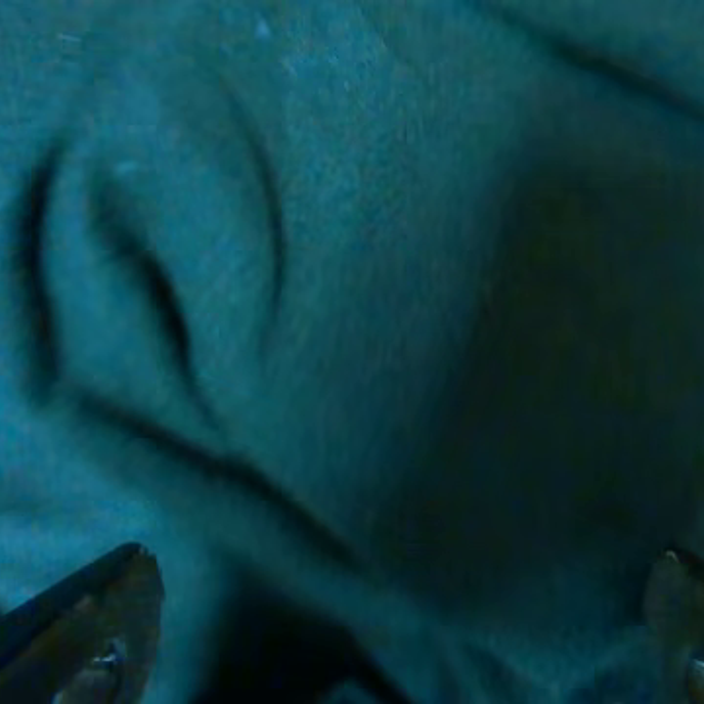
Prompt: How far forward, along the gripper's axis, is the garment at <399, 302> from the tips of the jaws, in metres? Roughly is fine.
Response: about 0.03 metres

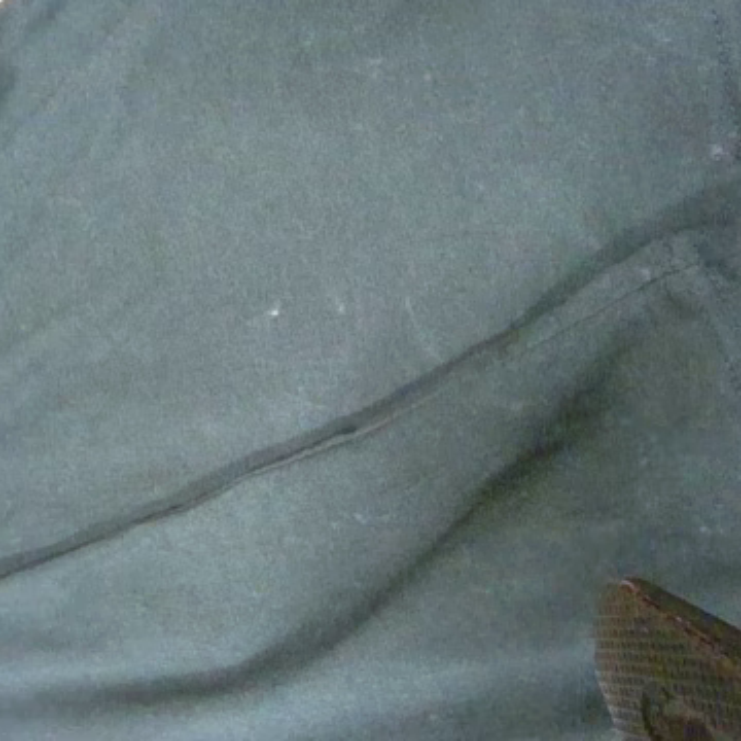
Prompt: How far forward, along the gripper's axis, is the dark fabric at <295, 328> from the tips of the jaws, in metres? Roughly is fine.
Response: about 0.15 metres

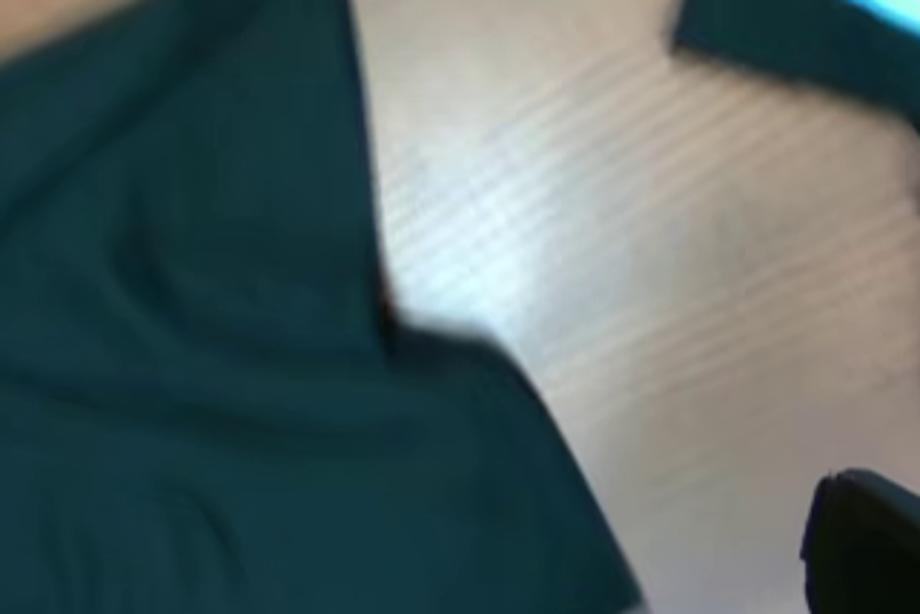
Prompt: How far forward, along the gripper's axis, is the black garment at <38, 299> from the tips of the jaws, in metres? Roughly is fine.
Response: about 0.35 metres

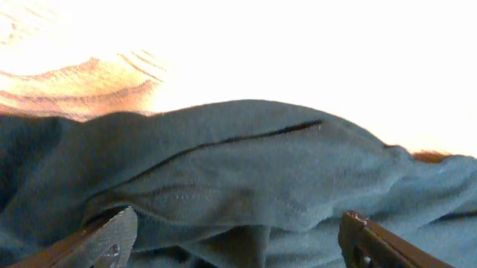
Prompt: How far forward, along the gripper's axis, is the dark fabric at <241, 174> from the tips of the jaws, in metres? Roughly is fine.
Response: about 0.04 metres

